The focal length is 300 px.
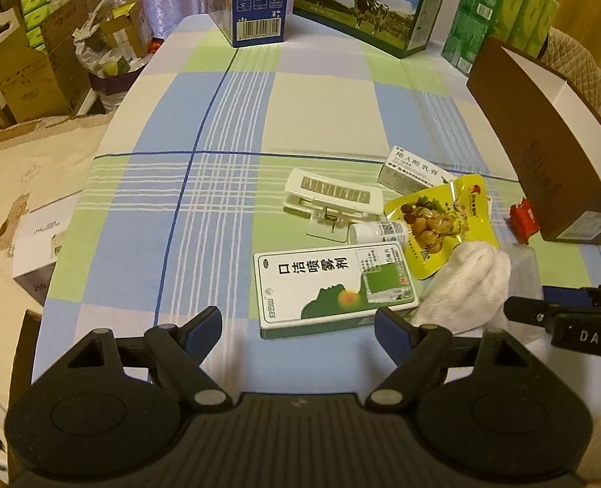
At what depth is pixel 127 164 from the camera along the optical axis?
0.282 m

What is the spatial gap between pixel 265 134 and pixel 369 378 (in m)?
0.265

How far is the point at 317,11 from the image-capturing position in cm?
48.5

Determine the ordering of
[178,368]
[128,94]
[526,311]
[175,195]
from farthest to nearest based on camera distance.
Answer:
1. [128,94]
2. [175,195]
3. [526,311]
4. [178,368]

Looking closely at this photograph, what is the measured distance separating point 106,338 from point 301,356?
15.5 cm

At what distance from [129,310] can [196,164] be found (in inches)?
6.27

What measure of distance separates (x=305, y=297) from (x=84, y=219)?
23.0 cm

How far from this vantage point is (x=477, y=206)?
262 mm

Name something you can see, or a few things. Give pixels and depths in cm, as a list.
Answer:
- checked tablecloth (319, 104): 35.6 cm

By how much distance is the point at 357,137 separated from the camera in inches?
13.10

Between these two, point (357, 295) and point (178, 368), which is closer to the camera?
point (178, 368)

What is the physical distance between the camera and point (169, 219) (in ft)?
0.841

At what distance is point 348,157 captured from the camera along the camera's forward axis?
31.5 centimetres

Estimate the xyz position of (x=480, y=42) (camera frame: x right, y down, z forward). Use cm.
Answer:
(33.9, -37.8, 39.8)

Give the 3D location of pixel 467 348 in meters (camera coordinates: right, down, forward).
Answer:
(0.055, 0.034, 0.084)

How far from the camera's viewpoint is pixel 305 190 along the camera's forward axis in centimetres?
25.2

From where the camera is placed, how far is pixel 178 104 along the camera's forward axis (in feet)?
1.098

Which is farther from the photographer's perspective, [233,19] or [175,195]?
[233,19]
